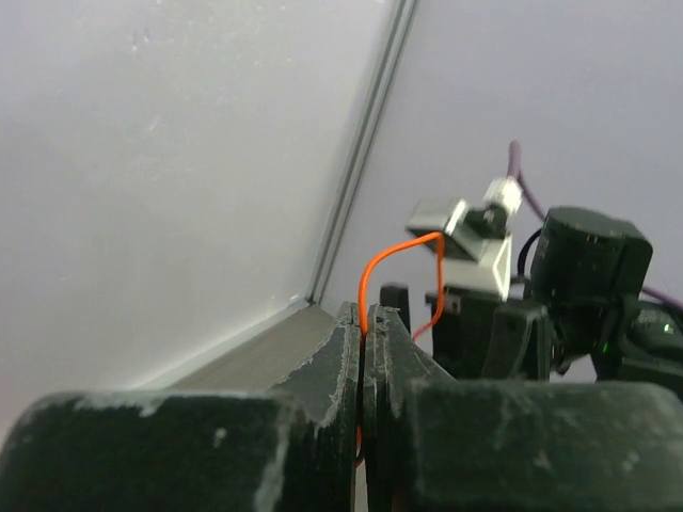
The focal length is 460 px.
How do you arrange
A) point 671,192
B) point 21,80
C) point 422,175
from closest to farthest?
point 21,80 → point 671,192 → point 422,175

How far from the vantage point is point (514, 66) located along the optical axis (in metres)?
0.69

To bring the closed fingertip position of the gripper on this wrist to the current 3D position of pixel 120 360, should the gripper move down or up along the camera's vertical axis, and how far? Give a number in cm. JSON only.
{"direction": "down", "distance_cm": 12.0}

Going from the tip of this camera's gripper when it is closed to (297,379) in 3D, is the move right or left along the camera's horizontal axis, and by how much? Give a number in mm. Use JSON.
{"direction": "left", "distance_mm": 17}

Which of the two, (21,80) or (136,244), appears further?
(136,244)

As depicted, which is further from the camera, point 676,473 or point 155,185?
point 155,185

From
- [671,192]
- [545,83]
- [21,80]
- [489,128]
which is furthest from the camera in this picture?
[489,128]

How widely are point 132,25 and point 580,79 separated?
1.918ft

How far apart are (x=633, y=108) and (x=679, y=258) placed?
230 millimetres

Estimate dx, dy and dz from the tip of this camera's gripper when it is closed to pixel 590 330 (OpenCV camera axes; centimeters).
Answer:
(16.9, 3.4, 16.5)

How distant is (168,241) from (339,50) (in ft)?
1.23

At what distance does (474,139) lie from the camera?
755 mm

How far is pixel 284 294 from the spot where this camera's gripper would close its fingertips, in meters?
0.80

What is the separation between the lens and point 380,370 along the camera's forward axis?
0.09m

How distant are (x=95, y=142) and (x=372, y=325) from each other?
17.38 inches

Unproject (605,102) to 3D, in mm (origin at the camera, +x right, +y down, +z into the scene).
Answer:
(385, -223, 638)

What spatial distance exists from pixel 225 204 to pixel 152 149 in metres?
0.15

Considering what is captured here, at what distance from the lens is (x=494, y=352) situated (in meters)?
0.25

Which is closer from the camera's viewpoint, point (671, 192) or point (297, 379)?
point (297, 379)

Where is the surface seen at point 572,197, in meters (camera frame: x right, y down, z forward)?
(0.362, -0.091, 0.693)

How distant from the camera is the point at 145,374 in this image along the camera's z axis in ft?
2.28

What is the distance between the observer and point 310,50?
0.64 metres

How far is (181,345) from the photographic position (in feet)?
2.40

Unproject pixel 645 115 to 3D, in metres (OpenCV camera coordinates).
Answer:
(0.430, -0.199, 0.616)

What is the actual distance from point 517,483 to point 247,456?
1.8 centimetres

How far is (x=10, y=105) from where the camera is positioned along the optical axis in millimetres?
391

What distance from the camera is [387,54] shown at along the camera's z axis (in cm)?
78.8
